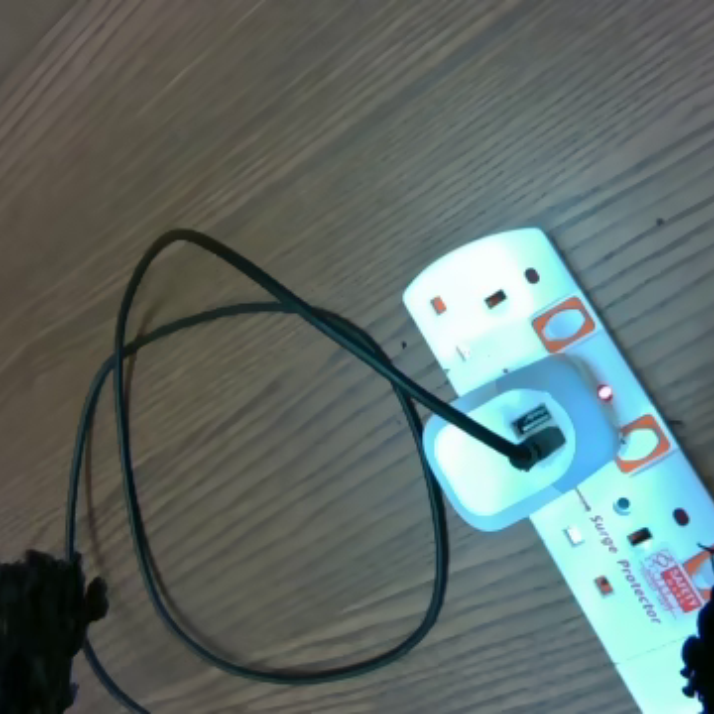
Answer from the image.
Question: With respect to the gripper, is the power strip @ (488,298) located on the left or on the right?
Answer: right

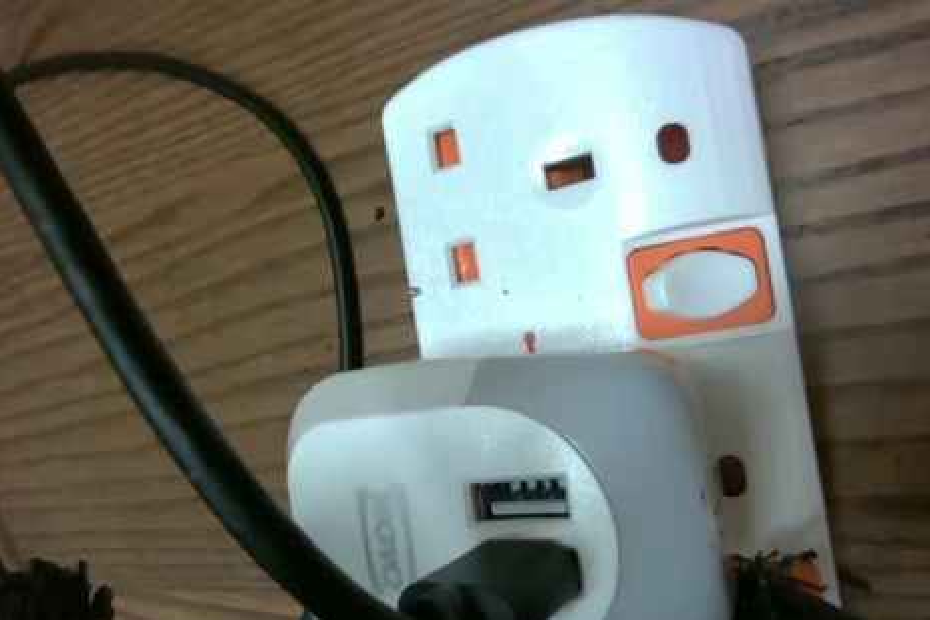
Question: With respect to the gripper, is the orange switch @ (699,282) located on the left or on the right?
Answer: right

